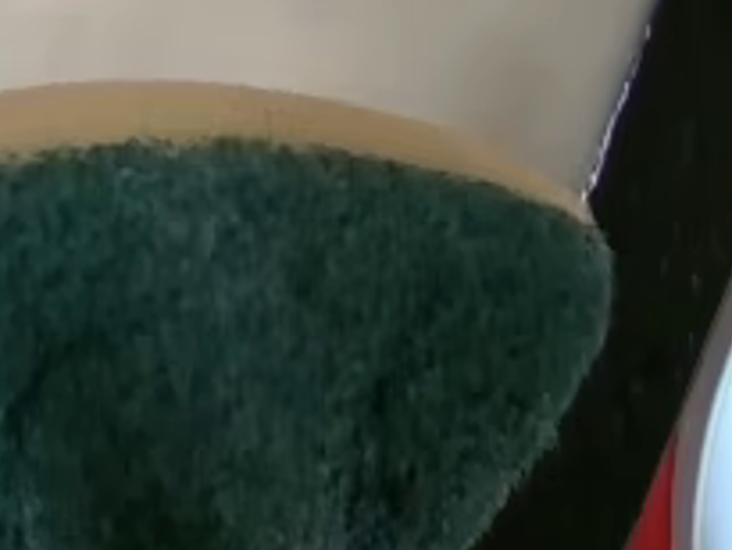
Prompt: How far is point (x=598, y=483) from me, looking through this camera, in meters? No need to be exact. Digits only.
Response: 0.20

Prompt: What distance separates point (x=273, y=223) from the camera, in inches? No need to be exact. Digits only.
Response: 3

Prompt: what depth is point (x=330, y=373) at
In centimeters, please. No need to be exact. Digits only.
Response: 8

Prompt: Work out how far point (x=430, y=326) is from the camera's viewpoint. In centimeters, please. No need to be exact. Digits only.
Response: 8

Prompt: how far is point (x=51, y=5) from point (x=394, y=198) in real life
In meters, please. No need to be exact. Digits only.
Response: 0.13

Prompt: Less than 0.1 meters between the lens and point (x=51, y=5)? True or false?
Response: false

